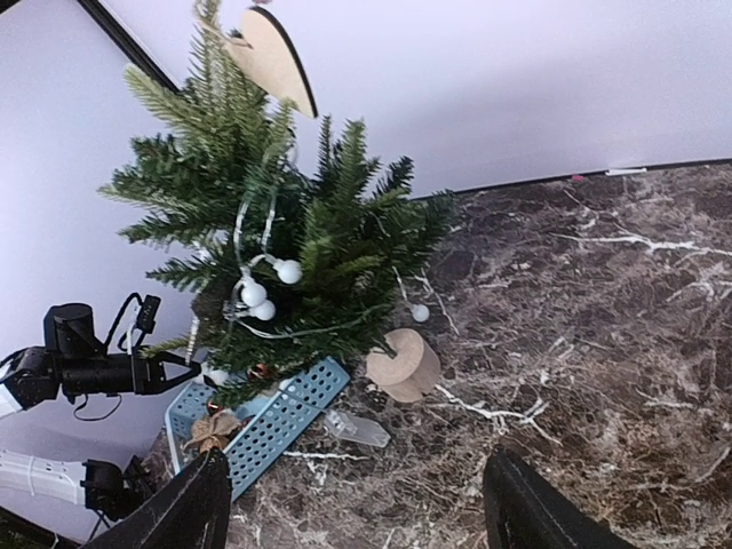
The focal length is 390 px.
- Picture-wise, does getting the tree at pixel (176, 162) to the ball at pixel (265, 311) require moving it down or up?
[1] up [2] down
- [2] down
- On which side of the tree at pixel (176, 162) do the gripper's jaws appear in the photo, left or right?
[1] left [2] right
- [2] right
- State whether the ball at pixel (265, 311) appears to the left or right of the gripper in the photo.
[1] left [2] right
- [1] left
